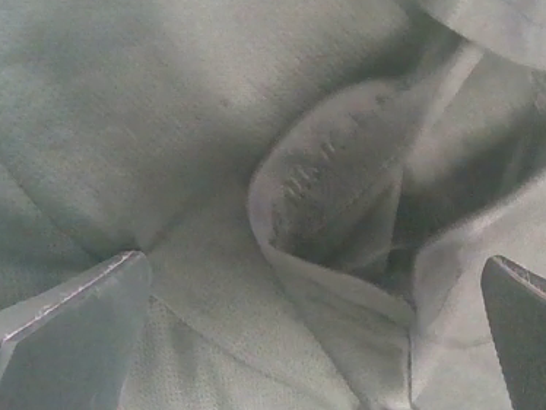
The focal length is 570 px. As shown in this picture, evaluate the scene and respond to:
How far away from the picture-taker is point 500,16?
0.14 meters

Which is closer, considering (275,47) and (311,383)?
(275,47)

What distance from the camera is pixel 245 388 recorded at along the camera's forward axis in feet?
0.58

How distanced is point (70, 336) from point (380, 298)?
0.09 metres

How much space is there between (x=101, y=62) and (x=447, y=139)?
0.303ft

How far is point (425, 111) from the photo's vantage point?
0.486 ft

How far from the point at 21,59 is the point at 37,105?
11mm

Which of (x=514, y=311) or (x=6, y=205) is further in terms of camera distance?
(x=6, y=205)

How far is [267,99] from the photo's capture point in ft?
0.47

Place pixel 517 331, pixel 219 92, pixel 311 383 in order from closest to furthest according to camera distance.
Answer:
pixel 517 331, pixel 219 92, pixel 311 383

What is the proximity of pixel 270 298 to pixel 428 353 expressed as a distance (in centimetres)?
5.8

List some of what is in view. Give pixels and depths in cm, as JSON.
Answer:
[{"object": "black t-shirt", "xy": [123, 34], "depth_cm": 13.4}]

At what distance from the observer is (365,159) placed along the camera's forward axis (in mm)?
150

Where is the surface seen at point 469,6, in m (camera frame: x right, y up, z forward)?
(0.049, 0.049, 0.138)

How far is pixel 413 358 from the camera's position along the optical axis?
17.9 centimetres

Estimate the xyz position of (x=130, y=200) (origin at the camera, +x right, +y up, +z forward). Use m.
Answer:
(-0.036, 0.001, 0.148)

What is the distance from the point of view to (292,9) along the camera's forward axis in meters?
0.14

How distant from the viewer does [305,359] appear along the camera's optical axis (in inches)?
6.81
